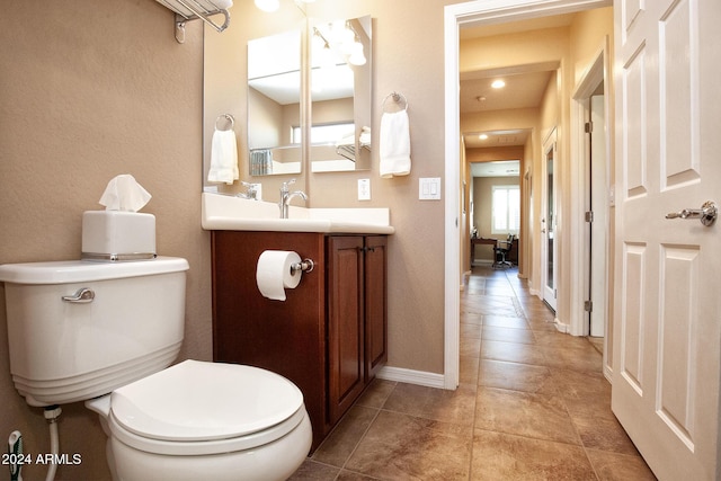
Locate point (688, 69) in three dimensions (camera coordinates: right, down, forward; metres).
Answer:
(0.92, -0.48, 0.93)

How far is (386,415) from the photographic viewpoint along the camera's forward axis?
1501 mm

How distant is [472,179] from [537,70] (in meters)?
7.23

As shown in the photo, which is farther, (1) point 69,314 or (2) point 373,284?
(2) point 373,284

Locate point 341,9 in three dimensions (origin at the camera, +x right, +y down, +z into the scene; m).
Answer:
(-0.11, -1.35, 1.94)

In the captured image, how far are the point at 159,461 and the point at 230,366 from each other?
0.34 m

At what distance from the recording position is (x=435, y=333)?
179 centimetres

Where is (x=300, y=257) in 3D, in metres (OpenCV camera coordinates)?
(-0.21, 0.06, 1.15)

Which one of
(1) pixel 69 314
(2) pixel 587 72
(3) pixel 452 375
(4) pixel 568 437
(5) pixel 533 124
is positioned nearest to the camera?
(1) pixel 69 314

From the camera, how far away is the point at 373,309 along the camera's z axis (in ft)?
5.32

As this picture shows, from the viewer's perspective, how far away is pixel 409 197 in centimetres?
183

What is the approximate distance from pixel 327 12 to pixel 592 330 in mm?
2981

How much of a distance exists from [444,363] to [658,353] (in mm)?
908

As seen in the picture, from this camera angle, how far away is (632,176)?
4.25 feet

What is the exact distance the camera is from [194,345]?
1.30 metres

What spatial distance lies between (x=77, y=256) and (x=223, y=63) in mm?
1002

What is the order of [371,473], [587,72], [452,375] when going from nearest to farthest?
1. [371,473]
2. [452,375]
3. [587,72]

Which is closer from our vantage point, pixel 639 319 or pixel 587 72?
pixel 639 319

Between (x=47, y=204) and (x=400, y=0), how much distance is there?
6.10 ft

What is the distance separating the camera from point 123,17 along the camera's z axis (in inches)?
41.1

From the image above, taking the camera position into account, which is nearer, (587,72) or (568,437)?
(568,437)

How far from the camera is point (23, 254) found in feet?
2.72

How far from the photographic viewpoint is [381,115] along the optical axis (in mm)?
1872
